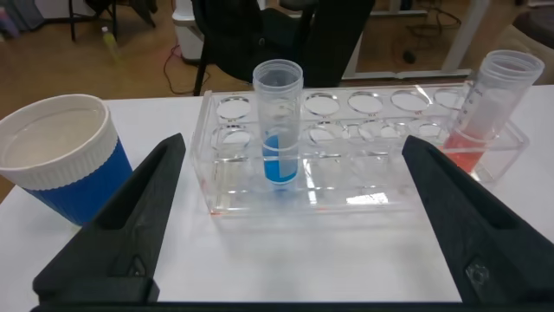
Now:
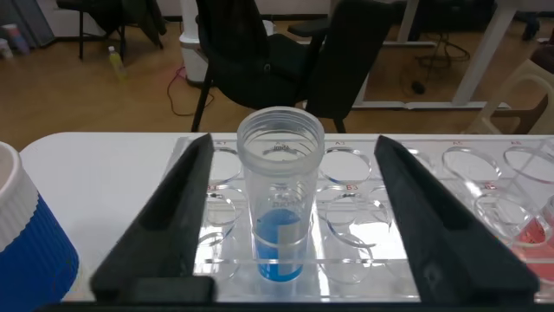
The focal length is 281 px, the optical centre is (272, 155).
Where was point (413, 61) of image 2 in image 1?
[405, 30]
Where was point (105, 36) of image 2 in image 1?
[95, 16]
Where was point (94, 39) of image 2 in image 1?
[85, 19]
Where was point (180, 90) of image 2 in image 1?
[176, 69]
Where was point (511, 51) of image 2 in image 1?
[501, 17]
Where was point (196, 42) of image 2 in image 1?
[189, 18]
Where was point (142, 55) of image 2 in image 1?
[135, 34]
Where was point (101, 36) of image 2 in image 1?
[91, 16]
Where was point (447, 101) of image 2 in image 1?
[436, 70]
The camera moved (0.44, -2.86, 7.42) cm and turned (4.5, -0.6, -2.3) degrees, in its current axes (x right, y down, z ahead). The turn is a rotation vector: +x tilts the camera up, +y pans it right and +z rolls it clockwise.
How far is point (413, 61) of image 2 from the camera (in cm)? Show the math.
Same point in image 1: (405, 30)
Lens distortion: small
With the camera's turn undone = (405, 30) rotated by (-4.5, 0.6, 2.3) degrees = (409, 60)
Disparity in x = 409 - 413 = -4 px, too small to triangulate
Depth: about 207.2 cm
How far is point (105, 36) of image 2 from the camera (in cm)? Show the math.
Same point in image 1: (95, 16)
Lens distortion: small
With the camera's turn undone = (95, 16) rotated by (-4.5, 0.6, 2.3) degrees = (110, 37)
Disparity in x = 110 - 105 = 5 px, too small to triangulate
Depth: about 238.2 cm
